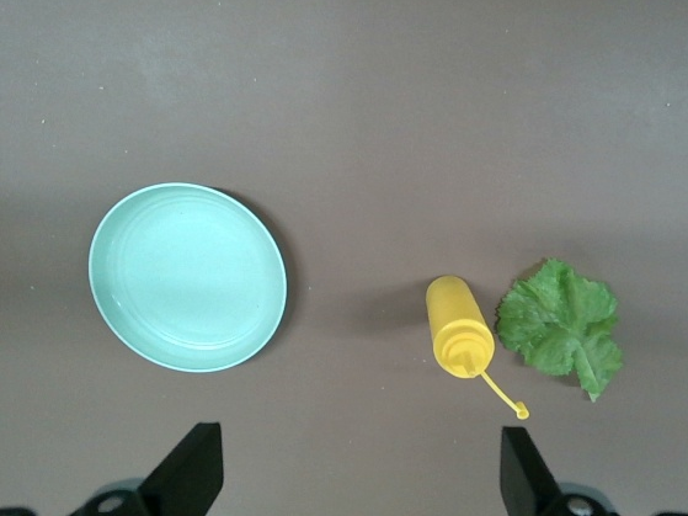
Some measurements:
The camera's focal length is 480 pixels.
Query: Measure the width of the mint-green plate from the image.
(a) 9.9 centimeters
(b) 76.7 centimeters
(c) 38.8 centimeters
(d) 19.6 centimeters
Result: d
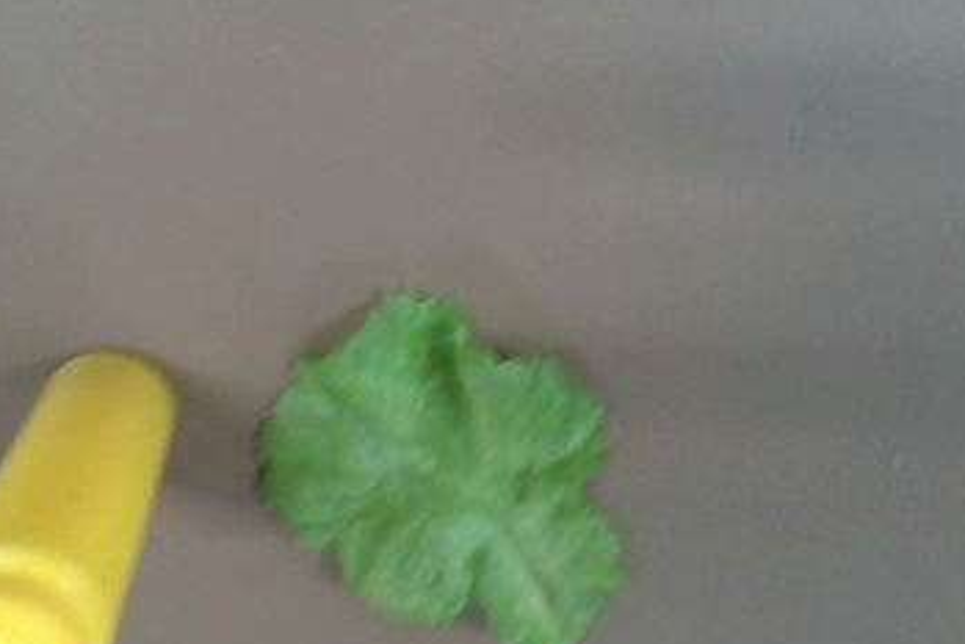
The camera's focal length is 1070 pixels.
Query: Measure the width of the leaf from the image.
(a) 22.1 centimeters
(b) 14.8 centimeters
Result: b
